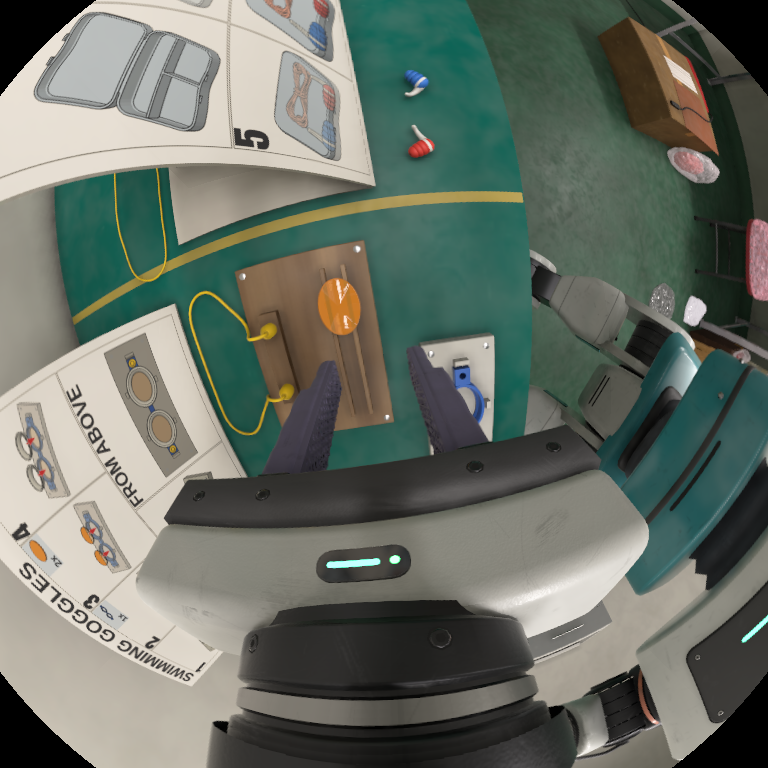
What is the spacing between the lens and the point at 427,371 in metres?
0.157

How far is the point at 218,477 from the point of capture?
285 mm

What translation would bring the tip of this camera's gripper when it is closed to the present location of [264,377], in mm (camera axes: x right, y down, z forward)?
(-110, 5, 61)

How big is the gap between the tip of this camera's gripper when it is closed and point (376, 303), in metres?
0.073

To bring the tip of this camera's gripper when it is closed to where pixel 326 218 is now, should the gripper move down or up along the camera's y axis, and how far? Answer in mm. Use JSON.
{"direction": "up", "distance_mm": 129}

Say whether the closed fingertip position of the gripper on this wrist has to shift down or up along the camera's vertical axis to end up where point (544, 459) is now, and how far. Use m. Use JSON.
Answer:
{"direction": "down", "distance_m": 0.031}

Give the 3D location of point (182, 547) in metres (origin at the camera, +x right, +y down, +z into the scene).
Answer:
(-0.052, 0.042, 0.053)

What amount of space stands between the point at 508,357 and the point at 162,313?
13.81 inches

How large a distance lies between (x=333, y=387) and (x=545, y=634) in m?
1.797

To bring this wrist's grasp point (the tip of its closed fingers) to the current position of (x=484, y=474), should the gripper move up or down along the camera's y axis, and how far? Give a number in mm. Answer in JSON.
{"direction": "down", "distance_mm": 34}

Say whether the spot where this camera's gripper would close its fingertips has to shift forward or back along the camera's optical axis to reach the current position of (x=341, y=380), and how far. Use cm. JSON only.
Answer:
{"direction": "forward", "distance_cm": 6.7}

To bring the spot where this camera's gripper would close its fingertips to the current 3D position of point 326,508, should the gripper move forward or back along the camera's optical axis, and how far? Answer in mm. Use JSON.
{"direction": "back", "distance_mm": 142}

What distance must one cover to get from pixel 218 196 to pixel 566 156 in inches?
49.71

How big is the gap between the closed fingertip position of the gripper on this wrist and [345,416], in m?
0.100

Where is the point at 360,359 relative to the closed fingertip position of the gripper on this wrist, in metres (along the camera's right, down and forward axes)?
(-0.013, -0.011, 0.052)

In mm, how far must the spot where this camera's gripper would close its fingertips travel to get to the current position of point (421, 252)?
113

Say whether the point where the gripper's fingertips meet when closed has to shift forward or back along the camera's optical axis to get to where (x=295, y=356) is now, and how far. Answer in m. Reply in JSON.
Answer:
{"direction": "forward", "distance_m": 0.054}

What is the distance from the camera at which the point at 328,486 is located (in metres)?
0.073

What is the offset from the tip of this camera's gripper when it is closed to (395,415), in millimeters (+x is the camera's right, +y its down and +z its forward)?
(20, 44, 92)

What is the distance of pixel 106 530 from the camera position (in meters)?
0.157
